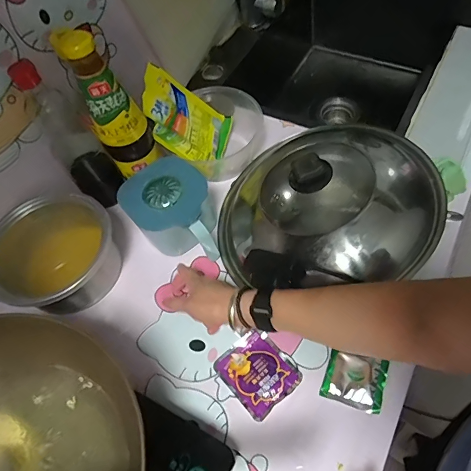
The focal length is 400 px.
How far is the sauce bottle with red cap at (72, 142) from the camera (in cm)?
54.3
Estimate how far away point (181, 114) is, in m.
0.621
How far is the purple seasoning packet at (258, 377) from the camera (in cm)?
49.9
